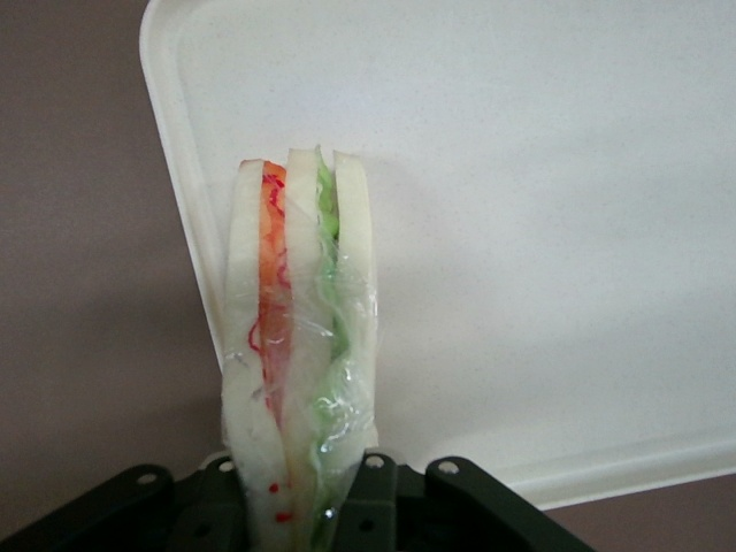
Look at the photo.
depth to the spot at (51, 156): 19.7 centimetres
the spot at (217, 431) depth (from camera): 22.0 centimetres
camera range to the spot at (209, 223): 20.2 centimetres
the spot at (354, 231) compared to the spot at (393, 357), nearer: the spot at (354, 231)
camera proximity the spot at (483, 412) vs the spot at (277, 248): the spot at (277, 248)
